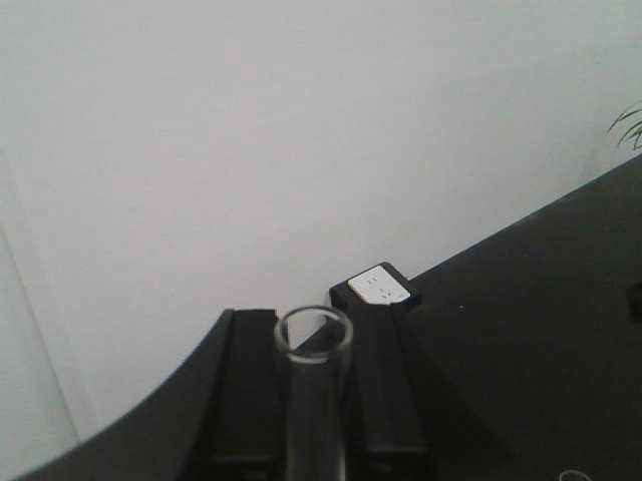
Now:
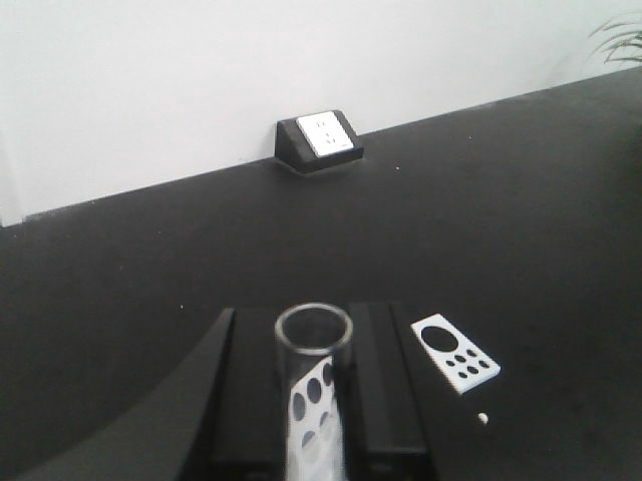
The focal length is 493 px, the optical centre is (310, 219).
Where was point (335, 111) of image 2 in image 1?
[383, 264]
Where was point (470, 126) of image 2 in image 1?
[522, 243]
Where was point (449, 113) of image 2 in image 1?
[496, 234]
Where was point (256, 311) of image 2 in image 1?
on the gripper
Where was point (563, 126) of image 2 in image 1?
[617, 220]
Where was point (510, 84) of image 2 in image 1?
[547, 191]
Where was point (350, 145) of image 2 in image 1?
[406, 295]
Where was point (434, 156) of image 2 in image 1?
[495, 285]
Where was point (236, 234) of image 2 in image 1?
hidden
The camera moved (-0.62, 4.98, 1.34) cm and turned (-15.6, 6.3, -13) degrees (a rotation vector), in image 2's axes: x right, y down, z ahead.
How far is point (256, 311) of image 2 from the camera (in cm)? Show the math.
In image 1: it moves with the camera, so can't triangulate
Depth: about 12.0 cm
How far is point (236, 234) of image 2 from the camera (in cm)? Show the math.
In image 1: hidden, so can't triangulate
Depth: about 68.9 cm
